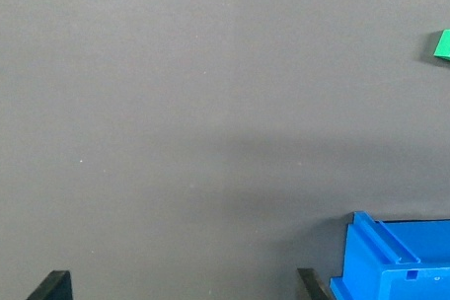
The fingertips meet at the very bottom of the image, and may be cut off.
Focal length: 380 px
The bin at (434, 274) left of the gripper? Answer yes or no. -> No
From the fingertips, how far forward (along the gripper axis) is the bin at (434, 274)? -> 10.5 inches
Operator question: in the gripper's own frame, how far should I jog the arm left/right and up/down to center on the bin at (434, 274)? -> Right 10.7 inches, down 4.2 inches
